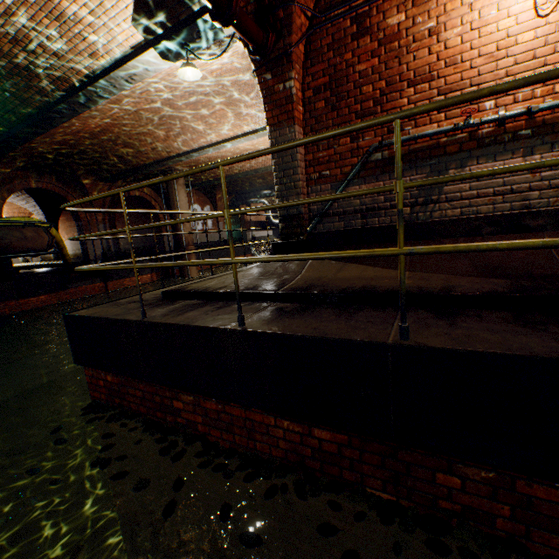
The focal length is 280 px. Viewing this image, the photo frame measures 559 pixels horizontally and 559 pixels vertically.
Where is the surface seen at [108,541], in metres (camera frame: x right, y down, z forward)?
(-3.45, 5.29, 5.65)

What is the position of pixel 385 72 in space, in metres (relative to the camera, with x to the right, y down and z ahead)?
(1.30, -2.53, 3.42)

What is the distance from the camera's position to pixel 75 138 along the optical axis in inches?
384

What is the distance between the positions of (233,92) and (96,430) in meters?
11.6

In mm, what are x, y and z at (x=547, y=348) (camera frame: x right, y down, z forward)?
(1389, 360, 1450)

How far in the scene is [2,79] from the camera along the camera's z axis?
19.9ft

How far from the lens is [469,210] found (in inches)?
130

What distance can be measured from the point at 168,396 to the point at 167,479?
1.16 m

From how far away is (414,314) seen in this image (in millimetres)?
2199

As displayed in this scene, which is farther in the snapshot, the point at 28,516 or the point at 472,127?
the point at 28,516

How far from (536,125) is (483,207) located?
2.92 feet

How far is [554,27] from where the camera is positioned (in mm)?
2707

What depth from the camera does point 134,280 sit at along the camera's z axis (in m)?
14.8

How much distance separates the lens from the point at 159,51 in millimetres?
5195

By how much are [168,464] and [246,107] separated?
9.25 m

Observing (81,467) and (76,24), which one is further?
(81,467)

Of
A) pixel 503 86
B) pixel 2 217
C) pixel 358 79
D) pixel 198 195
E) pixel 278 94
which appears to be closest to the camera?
pixel 503 86

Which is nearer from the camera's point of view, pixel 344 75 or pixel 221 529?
pixel 221 529

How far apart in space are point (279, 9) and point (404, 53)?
5.30 feet

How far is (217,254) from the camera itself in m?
20.5

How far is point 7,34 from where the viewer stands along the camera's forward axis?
498cm

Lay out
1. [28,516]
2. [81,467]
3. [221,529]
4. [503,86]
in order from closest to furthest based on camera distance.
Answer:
[503,86]
[221,529]
[28,516]
[81,467]

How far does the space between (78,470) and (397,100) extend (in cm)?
1151
